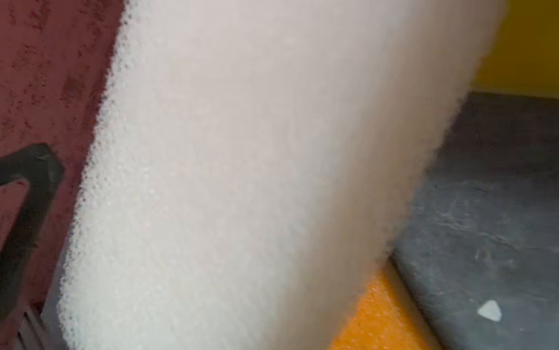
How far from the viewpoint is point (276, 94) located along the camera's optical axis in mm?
69

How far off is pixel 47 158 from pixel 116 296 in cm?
8.7

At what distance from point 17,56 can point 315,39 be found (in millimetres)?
609

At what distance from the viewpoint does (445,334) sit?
0.227 m

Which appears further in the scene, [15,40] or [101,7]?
[101,7]

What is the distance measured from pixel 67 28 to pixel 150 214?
1.973 ft

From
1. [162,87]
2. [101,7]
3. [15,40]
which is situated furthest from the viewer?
[101,7]

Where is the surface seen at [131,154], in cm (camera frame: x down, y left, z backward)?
(-0.4, 3.4, -9.1)

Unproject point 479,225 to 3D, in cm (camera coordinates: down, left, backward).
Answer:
(2.3, -9.4, -23.0)

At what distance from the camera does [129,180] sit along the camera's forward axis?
0.302 feet

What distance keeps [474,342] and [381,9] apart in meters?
0.195

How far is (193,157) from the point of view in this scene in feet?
0.259

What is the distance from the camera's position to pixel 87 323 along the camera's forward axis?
0.104 meters

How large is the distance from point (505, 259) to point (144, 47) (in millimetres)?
196

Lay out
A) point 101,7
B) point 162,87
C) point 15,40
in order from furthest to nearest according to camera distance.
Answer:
point 101,7 > point 15,40 > point 162,87

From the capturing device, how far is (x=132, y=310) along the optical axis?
3.66 inches

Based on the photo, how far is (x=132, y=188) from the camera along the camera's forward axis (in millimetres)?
92

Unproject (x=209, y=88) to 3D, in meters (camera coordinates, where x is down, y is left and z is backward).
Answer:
(-0.014, 0.013, -0.075)

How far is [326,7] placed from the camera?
64 millimetres

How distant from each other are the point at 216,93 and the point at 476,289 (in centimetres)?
19.1

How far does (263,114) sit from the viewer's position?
0.071 meters
